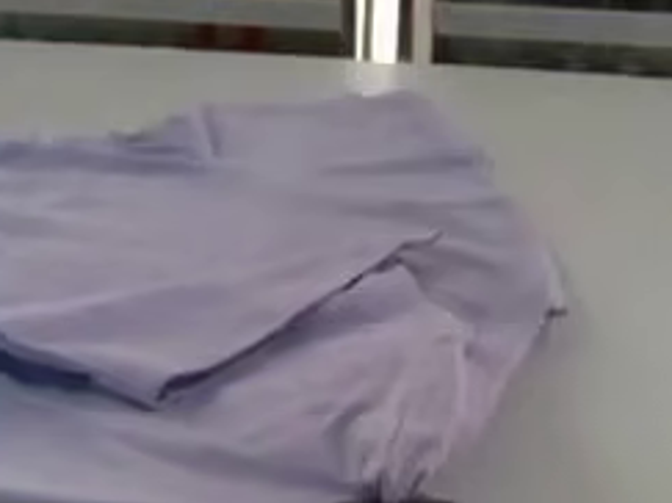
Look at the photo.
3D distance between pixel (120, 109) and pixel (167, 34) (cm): 84.9
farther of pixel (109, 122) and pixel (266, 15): pixel (266, 15)
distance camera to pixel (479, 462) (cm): 29.9
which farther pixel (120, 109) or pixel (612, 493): pixel (120, 109)
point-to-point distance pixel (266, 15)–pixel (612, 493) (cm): 97.9
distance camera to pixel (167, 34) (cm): 140.0
